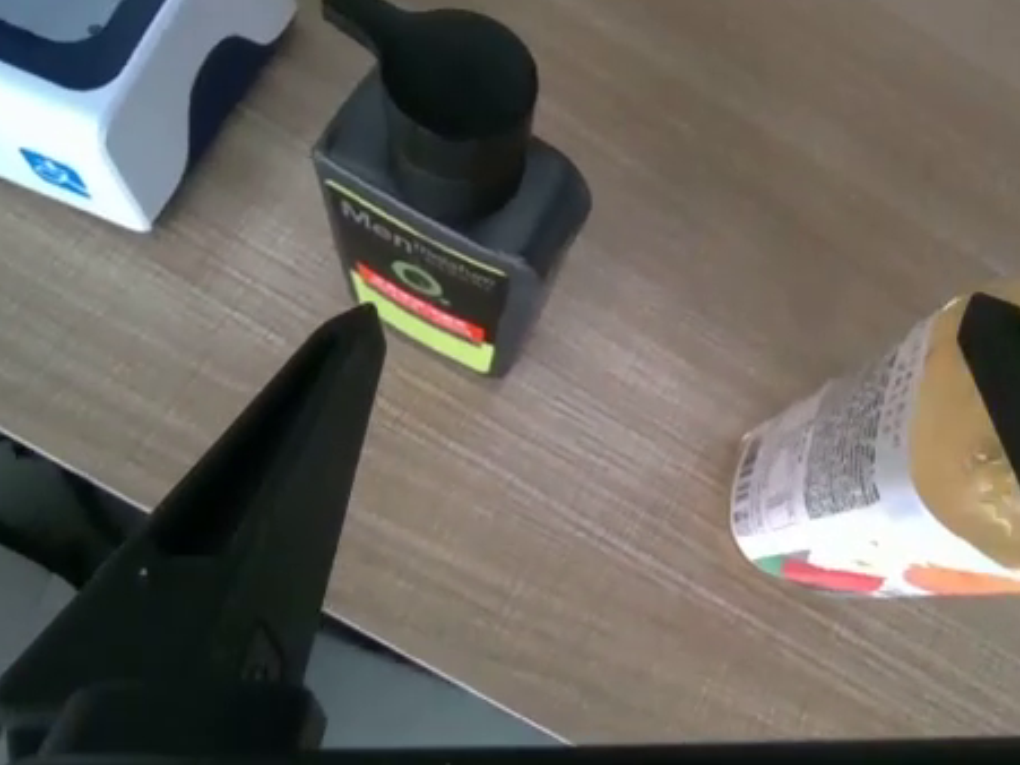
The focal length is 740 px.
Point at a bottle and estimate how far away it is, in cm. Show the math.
Location: (460, 202)
Opposite edges: (318, 170), (587, 190)
Size in the image = sqrt((587 - 318)^2 + (190 - 170)^2) = 270 px
Physical size: about 6.3 cm
Depth = focal length * physical size / size in the image = 740 * 6.3 / 270 = 17.3 cm
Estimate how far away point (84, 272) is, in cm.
24.4
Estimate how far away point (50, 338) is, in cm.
23.6
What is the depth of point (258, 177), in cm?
26.6
